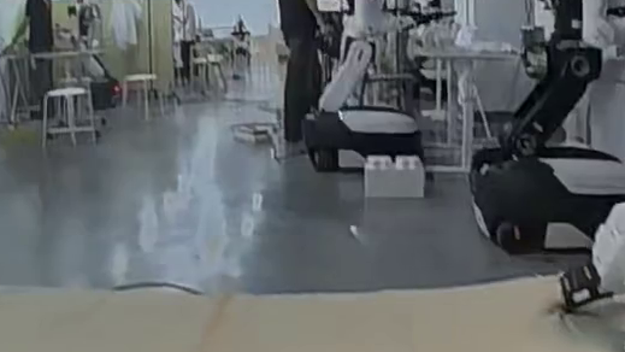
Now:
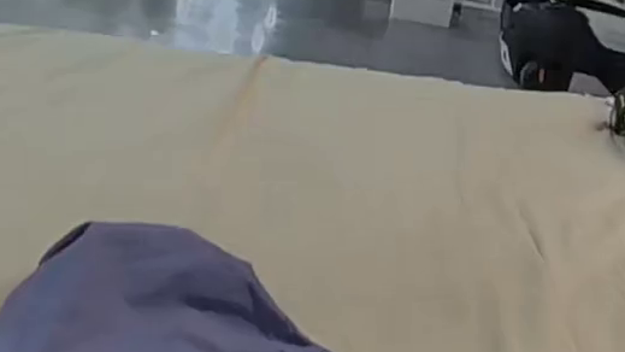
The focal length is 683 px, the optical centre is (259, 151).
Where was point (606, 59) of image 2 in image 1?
[577, 205]
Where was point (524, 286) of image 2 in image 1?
out of view
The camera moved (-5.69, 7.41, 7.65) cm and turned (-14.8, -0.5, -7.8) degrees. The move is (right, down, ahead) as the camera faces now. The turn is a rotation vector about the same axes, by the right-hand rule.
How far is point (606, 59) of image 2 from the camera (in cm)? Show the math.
In image 1: (577, 205)
Lens distortion: too large to triangulate
Estimated depth ≈ 229.6 cm
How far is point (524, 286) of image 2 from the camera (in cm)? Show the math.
In image 1: out of view, so can't triangulate
Estimated depth ≈ 48.3 cm
